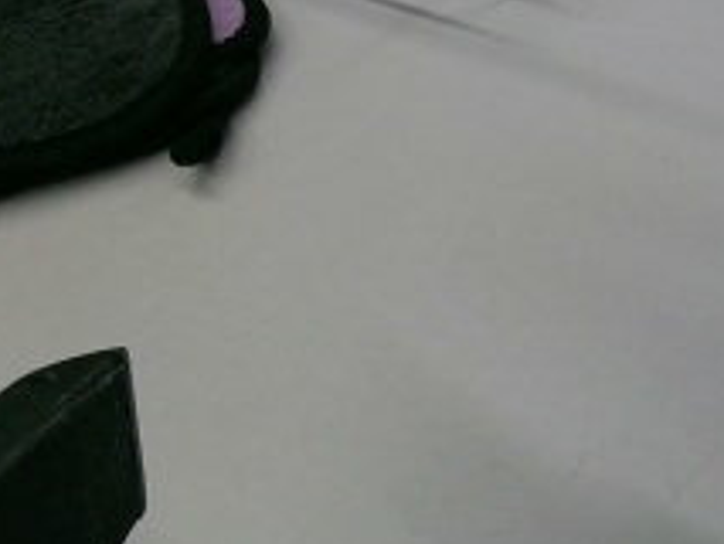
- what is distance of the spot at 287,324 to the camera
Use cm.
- 18.4 cm
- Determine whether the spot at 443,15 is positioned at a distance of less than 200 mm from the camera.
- no
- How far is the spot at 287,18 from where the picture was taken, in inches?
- 11.1 in
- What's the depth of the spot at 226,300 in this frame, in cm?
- 19.4 cm
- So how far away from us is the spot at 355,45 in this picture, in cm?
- 25.9 cm
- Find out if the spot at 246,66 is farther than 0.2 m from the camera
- yes
